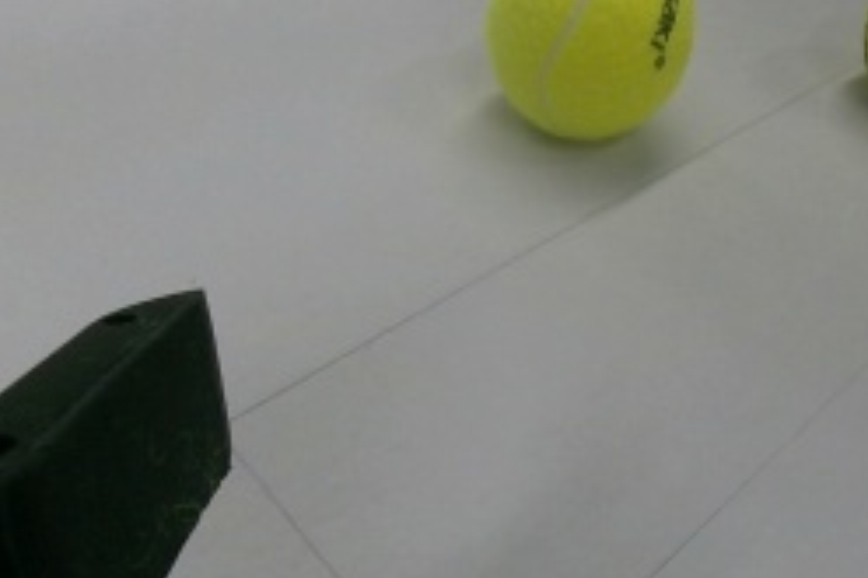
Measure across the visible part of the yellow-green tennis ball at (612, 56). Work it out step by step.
Real span ≈ 6.1 cm
Edges: (491, 56), (687, 56)
Apparent span = 687 - 491 = 196 px
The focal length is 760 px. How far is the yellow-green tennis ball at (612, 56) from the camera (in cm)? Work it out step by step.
Distance = focal length · real span / apparent span = 760 · 6.1 / 196 = 23.7 cm
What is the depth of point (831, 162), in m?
0.277
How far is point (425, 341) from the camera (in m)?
0.202
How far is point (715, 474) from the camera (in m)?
0.188
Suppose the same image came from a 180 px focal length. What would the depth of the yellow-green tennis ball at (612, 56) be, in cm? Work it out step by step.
Distance = focal length · real span / apparent span = 180 · 6.1 / 196 = 5.6 cm
